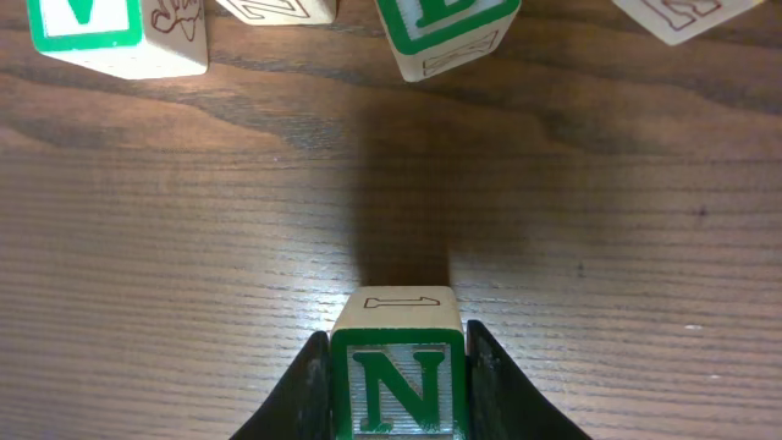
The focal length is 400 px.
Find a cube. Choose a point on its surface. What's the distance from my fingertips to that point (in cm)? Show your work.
Where the fingertips would meet: pixel (386, 363), depth ≈ 9.5 cm
Cube: pixel (397, 335), depth ≈ 8.4 cm
Ahead = object depth - fingertip depth = 8.4 - 9.5 = -1.1 cm
Right of the fingertips ≈ 0.3 cm
Down from the fingertips ≈ -1.0 cm
Total distance = √(ahead² + right² + down²) = √((-1.1)² + 0.3² + (-1.0)²) = 1.5 cm
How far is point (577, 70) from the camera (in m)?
0.116
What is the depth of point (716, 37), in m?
0.111
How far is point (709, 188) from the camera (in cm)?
11.6
